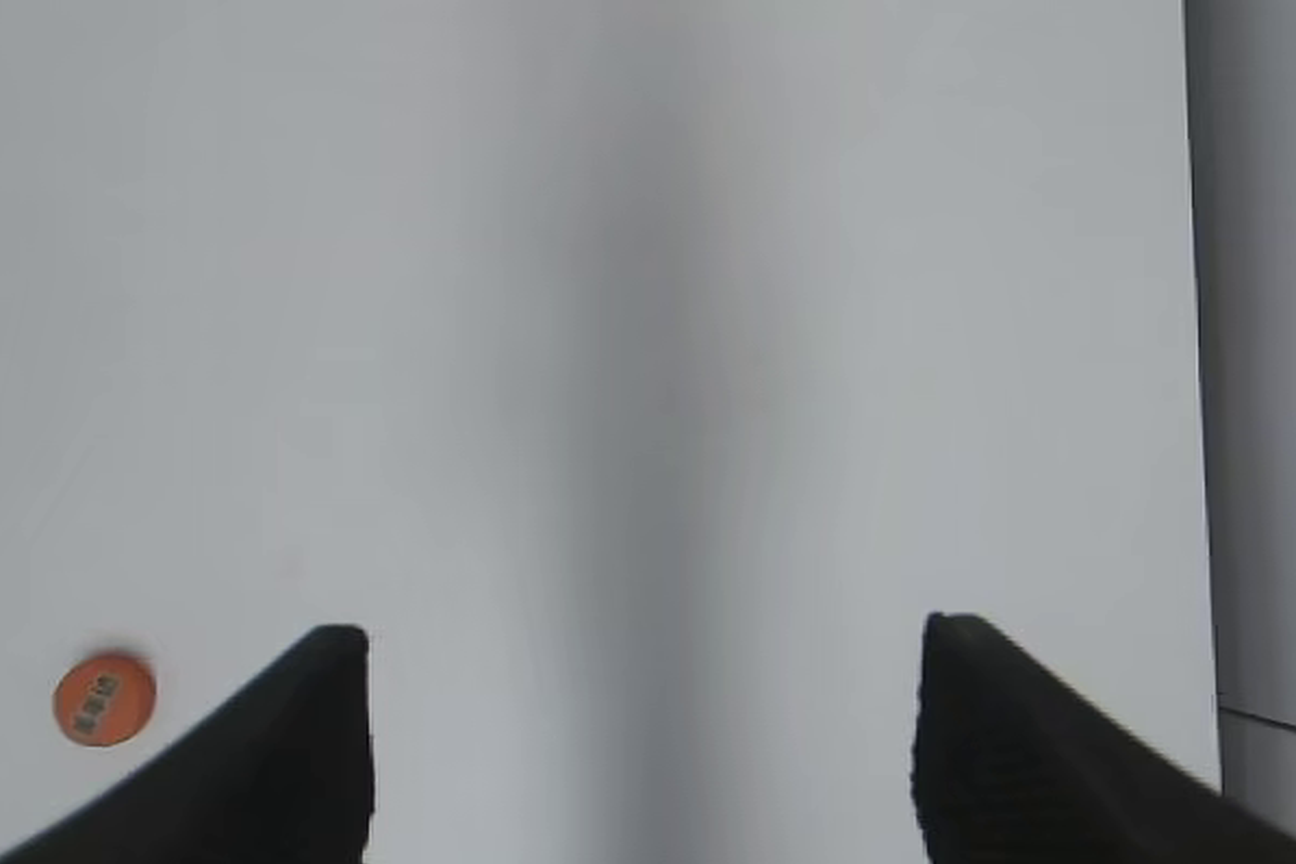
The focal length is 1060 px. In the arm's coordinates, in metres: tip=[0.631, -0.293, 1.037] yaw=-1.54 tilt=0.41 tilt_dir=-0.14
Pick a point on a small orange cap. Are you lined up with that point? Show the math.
Small orange cap: pixel (105, 695)
Going straight down, the gripper lands at: (585, 536)
Error right in the picture ≈ -0.157 m
Error up in the picture ≈ -0.049 m
Picture right, in the arm's axes = (cos(yaw), sin(yaw)) = (cos(-1.54), sin(-1.54)) = (0.031, -1.000)
Picture up, in the arm's axes = (-sin(yaw), cos(yaw)) = (1.000, 0.031)
Move = error right × picture right + error up × picture up = -0.157 × (0.031, -1.000) + (-0.049) × (1.000, 0.031) = (-0.054, 0.155) m
Goal = tip + move = (0.631, -0.293) + (-0.054, 0.155) = (0.577, -0.138) m
Length of the move = √((-0.054)² + 0.155²) = 0.164 m
Lined up (within 0.02 m)? 0.164 ≥ 0.02, so no
